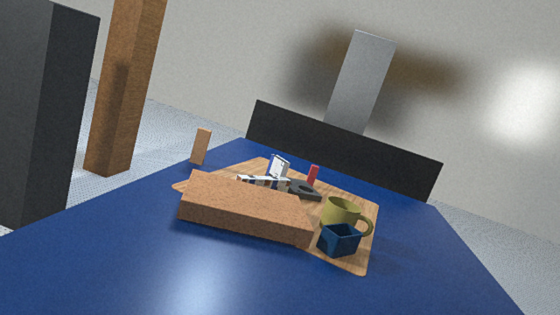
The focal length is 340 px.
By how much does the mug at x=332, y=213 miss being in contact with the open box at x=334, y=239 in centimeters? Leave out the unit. 1.2
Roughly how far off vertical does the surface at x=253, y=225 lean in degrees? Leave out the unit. 0
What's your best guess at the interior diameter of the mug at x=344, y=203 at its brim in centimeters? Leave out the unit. 6.8
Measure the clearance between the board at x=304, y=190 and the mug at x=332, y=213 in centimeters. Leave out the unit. 10.4
